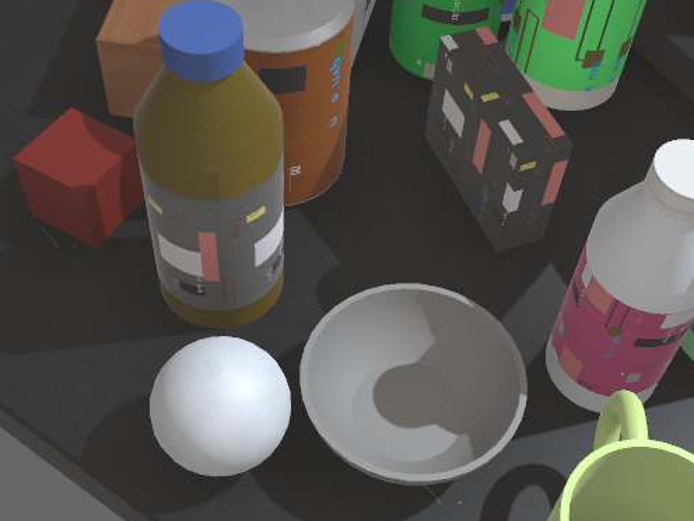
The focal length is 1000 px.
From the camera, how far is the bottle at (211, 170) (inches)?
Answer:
15.2 in.
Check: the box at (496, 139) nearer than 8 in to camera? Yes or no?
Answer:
No.
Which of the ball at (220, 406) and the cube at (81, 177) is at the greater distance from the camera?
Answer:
The cube.
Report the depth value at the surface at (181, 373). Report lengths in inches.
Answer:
15.6 in.
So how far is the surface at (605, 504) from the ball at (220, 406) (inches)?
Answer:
6.2 in.
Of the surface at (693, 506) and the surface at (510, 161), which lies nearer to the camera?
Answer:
The surface at (693, 506).
